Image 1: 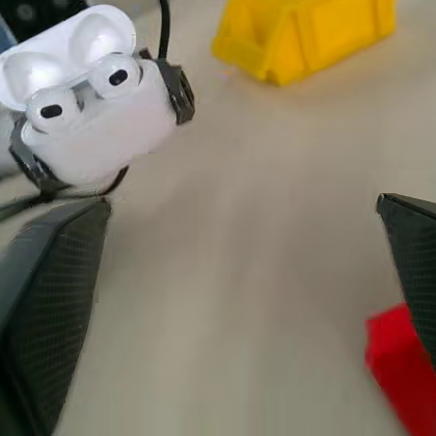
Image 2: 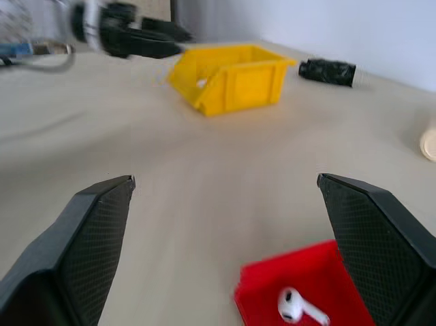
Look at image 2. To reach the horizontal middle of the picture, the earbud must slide left.
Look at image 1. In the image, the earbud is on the left.
